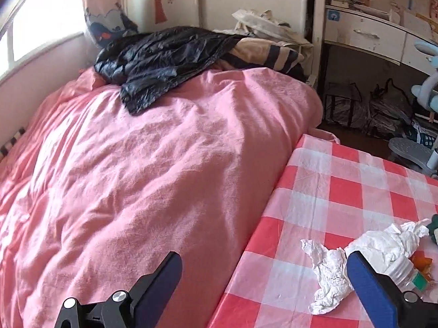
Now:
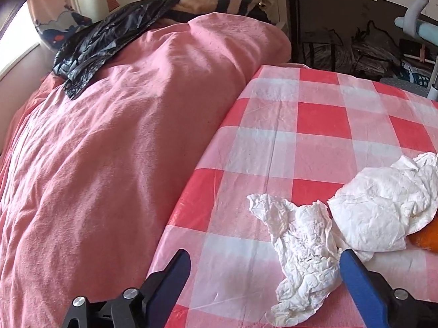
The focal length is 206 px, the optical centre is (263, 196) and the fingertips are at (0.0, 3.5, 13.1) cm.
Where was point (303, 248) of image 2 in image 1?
[330, 273]
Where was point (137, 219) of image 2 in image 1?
[225, 244]
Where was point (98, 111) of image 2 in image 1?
[179, 147]
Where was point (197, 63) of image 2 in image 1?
[259, 125]
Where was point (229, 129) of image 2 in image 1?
[285, 190]
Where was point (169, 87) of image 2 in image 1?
[244, 147]
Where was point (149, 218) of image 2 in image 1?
[233, 244]
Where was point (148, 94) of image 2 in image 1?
[228, 148]
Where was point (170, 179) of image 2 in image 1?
[247, 220]
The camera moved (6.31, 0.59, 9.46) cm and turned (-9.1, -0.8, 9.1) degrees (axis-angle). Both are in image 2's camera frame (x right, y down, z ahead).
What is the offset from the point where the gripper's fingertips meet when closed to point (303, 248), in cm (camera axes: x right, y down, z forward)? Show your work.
Match in image 1: (330, 273)
Lens distortion: too large to triangulate
Depth ≈ 12.3 cm
Right of the camera = (x - centre x) * depth / focal length = (303 - 263) * 12.3 / 206 = 2.4 cm
Down from the camera = (y - centre y) * depth / focal length = (248 - 196) * 12.3 / 206 = 3.1 cm
Offset = (right, down, depth) - fingertips = (2.4, 3.1, 12.3) - (0.0, 3.5, 13.1) = (2.4, -0.4, -0.8) cm
Between the fingers? maybe
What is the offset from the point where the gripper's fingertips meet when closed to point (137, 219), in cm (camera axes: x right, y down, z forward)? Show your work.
Match in image 1: (225, 244)
Lens distortion: too large to triangulate
Depth ≈ 13.6 cm
Right of the camera ≈ -9.6 cm
Down from the camera ≈ 1.8 cm
Offset = (right, down, depth) - fingertips = (-9.6, 1.8, 13.6) - (0.0, 3.5, 13.1) = (-9.6, -1.7, 0.5) cm
Between the fingers? no
